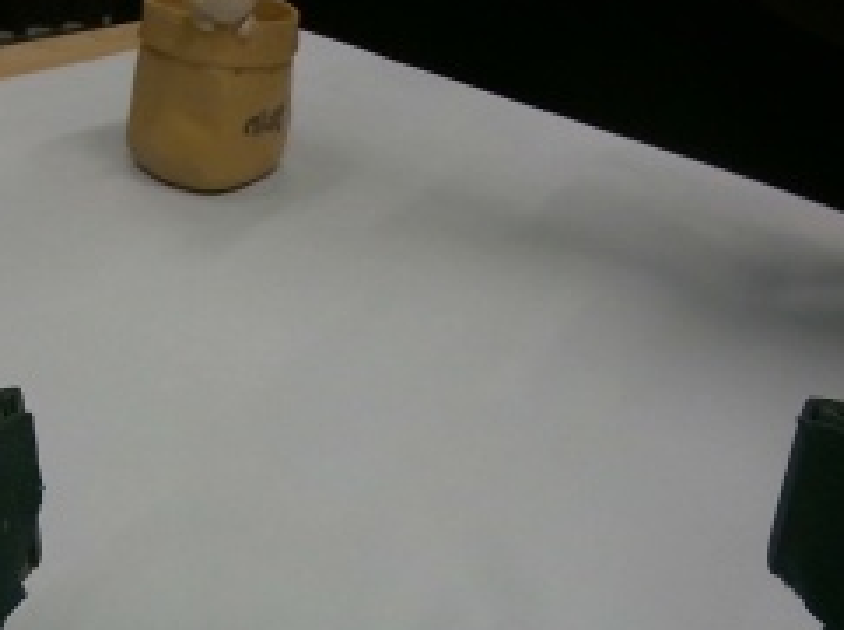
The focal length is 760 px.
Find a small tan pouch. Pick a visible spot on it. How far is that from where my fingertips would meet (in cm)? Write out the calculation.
Where the fingertips would meet: at (397, 446), depth ≈ 11.4 cm
Small tan pouch: at (211, 92), depth ≈ 34.4 cm
Ahead = object depth - fingertip depth = 34.4 - 11.4 = 23.0 cm
Right of the fingertips ≈ -6.5 cm
Down from the fingertips ≈ -14.5 cm
Total distance = √(ahead² + right² + down²) = √(23.0² + (-6.5)² + (-14.5)²) = 28.0 cm
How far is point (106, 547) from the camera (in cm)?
20.3
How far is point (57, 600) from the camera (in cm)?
18.9
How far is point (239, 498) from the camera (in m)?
0.22
